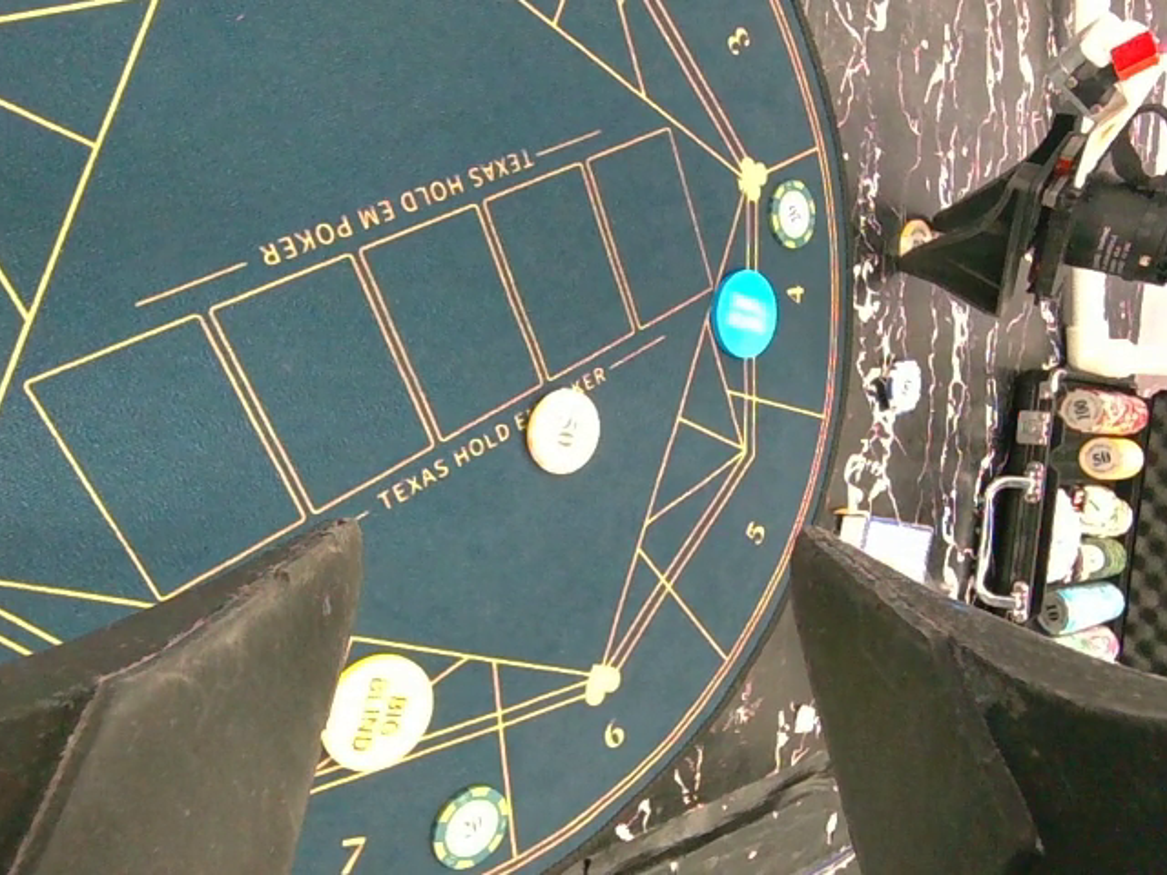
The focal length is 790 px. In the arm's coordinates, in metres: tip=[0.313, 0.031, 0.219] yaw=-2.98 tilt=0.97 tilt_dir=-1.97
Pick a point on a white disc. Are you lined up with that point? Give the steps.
White disc: pixel (562, 420)
Spot straight below the gripper: (259, 448)
Error right in the picture ≈ 0.143 m
Error up in the picture ≈ 0.005 m
Picture right, in the arm's axes = (cos(yaw), sin(yaw)) = (cos(-2.98), sin(-2.98)) = (-0.987, -0.161)
Picture up, in the arm's axes = (-sin(yaw), cos(yaw)) = (0.161, -0.987)
Move = error right × picture right + error up × picture up = 0.143 × (-0.987, -0.161) + 0.005 × (0.161, -0.987) = (-0.140, -0.028) m
Goal = tip + move = (0.313, 0.031) + (-0.140, -0.028) = (0.173, 0.003) m
Length of the move = √((-0.140)² + (-0.028)²) = 0.143 m
Lined up (within 0.02 m)? 0.143 ≥ 0.02, so no
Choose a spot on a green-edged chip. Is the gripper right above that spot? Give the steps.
Green-edged chip: pixel (794, 210)
Spot straight below the gripper: (259, 448)
Error right in the picture ≈ 0.313 m
Error up in the picture ≈ 0.126 m
Picture right, in the arm's axes = (cos(yaw), sin(yaw)) = (cos(-2.98), sin(-2.98)) = (-0.987, -0.161)
Picture up, in the arm's axes = (-sin(yaw), cos(yaw)) = (0.161, -0.987)
Move = error right × picture right + error up × picture up = 0.313 × (-0.987, -0.161) + 0.126 × (0.161, -0.987) = (-0.289, -0.175) m
Goal = tip + move = (0.313, 0.031) + (-0.289, -0.175) = (0.024, -0.144) m
Length of the move = √((-0.289)² + (-0.175)²) = 0.338 m
Lined up (within 0.02 m)? 0.338 ≥ 0.02, so no
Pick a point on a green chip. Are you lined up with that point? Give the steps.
Green chip: pixel (476, 812)
Spot straight below the gripper: (259, 448)
Error right in the picture ≈ 0.096 m
Error up in the picture ≈ -0.184 m
Picture right, in the arm's axes = (cos(yaw), sin(yaw)) = (cos(-2.98), sin(-2.98)) = (-0.987, -0.161)
Picture up, in the arm's axes = (-sin(yaw), cos(yaw)) = (0.161, -0.987)
Move = error right × picture right + error up × picture up = 0.096 × (-0.987, -0.161) + (-0.184) × (0.161, -0.987) = (-0.124, 0.166) m
Goal = tip + move = (0.313, 0.031) + (-0.124, 0.166) = (0.189, 0.197) m
Length of the move = √((-0.124)² + 0.166²) = 0.207 m
Lined up (within 0.02 m)? 0.207 ≥ 0.02, so no
